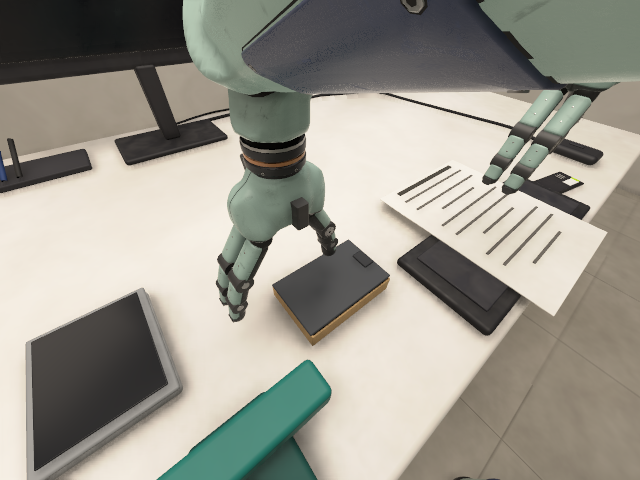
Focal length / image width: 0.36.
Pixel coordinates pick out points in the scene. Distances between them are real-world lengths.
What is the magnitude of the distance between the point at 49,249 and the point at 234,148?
536 millimetres

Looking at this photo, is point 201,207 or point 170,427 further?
point 201,207

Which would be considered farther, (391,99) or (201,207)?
(391,99)

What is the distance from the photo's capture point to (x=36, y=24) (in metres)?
0.535

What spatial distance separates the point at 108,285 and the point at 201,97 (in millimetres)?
2602

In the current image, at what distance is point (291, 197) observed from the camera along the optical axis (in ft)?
0.792

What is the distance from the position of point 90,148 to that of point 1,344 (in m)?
0.668

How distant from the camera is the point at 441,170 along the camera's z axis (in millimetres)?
727

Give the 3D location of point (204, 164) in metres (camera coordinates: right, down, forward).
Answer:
(-0.355, -0.232, 0.765)

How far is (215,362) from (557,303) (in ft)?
1.936

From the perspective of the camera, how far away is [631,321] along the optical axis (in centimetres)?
126.8

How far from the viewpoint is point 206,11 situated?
0.124m

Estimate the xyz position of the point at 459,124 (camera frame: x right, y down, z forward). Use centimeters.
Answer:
(58.8, -48.7, 104.8)

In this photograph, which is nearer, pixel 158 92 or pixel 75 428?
pixel 75 428

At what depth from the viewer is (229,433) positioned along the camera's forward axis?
10.00 inches

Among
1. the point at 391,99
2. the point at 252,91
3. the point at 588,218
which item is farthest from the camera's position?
the point at 391,99

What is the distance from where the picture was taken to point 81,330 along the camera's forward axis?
0.379 meters

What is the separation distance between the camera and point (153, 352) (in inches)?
14.21

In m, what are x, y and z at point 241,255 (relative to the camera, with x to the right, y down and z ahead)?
(-0.087, 0.017, 0.276)

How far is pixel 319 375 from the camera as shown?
0.966ft

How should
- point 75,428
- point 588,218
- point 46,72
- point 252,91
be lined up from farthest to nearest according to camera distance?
1. point 588,218
2. point 46,72
3. point 75,428
4. point 252,91

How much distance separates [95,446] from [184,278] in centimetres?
25.3

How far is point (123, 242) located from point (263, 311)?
1.186 ft
